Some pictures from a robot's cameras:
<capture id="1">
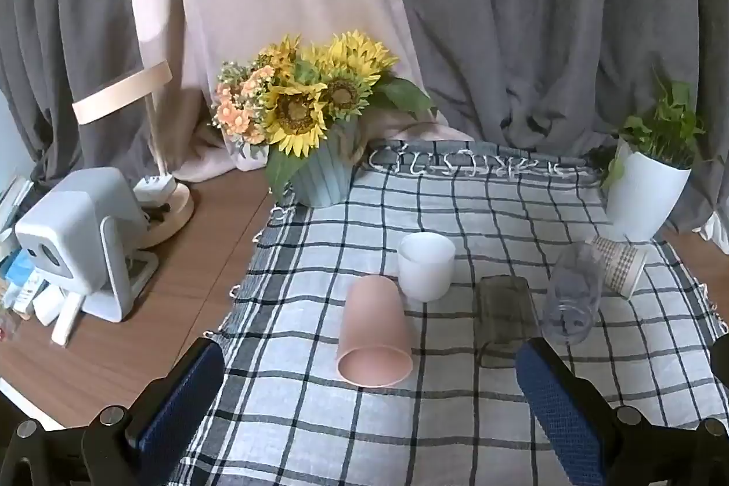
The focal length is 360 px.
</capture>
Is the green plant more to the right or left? right
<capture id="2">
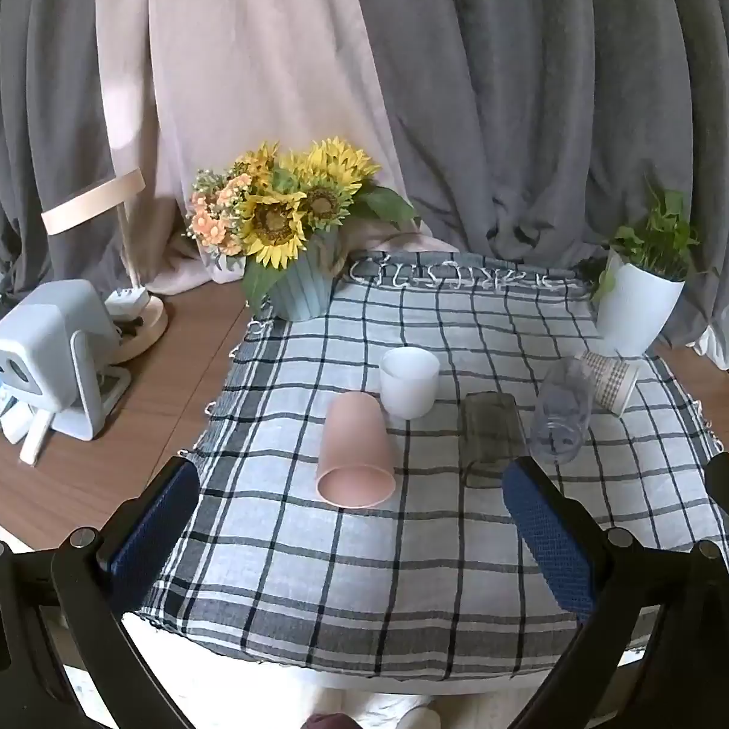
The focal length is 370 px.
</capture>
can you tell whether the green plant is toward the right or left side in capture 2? right
